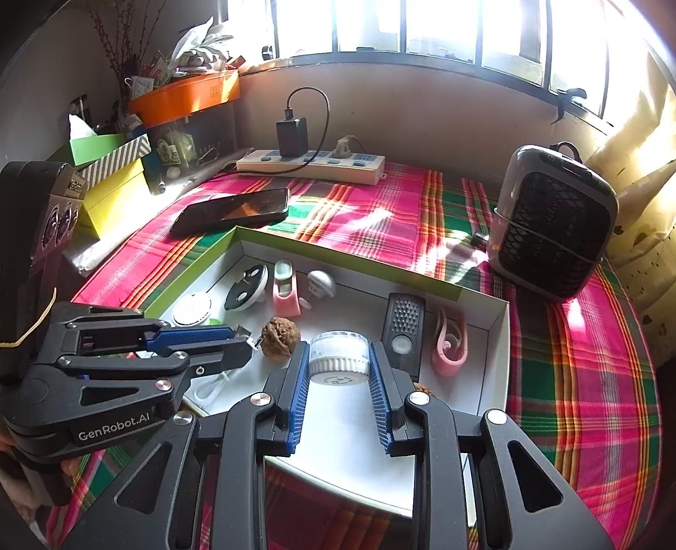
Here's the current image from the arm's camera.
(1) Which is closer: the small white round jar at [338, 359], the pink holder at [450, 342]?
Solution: The small white round jar.
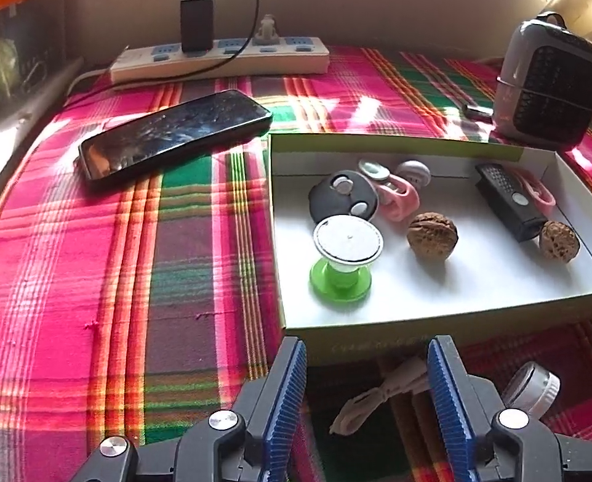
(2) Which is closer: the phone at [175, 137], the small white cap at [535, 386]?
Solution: The small white cap.
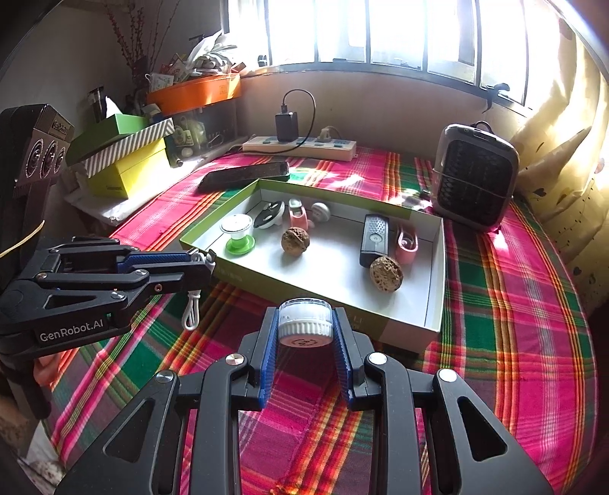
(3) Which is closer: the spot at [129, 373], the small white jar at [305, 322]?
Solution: The small white jar at [305, 322].
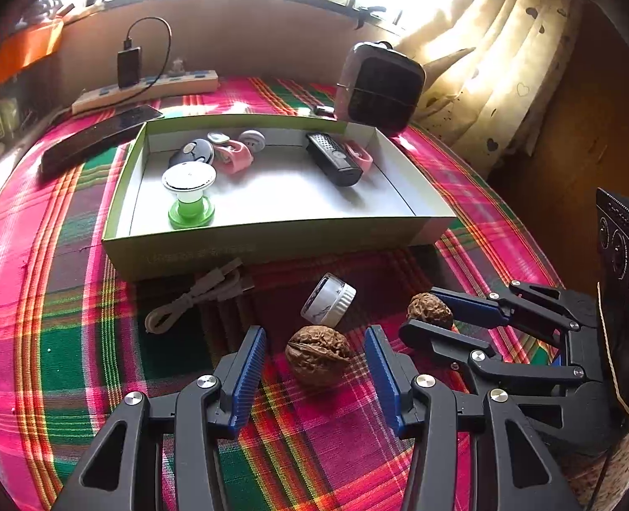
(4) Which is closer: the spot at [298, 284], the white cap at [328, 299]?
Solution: The white cap at [328, 299].
